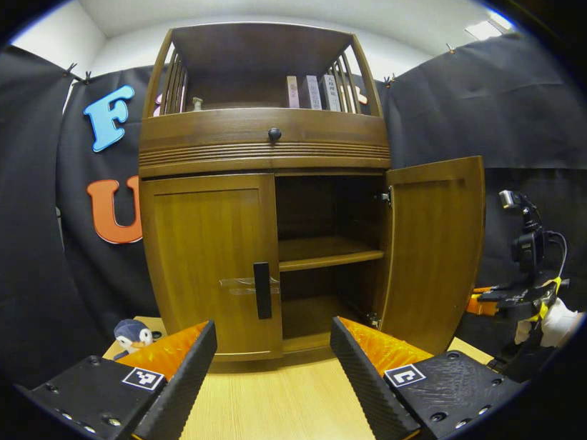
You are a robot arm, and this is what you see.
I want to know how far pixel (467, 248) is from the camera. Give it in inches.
It's roughly 11.3in from the lens.
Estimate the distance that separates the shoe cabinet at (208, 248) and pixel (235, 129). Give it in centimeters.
That's roughly 26.9cm.
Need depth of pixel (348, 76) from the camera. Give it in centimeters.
About 56.8cm.
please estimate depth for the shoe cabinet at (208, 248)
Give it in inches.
I'd estimate 16.3in.
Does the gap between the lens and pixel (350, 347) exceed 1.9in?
Yes
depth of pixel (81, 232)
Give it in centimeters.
It's 63.5cm away.
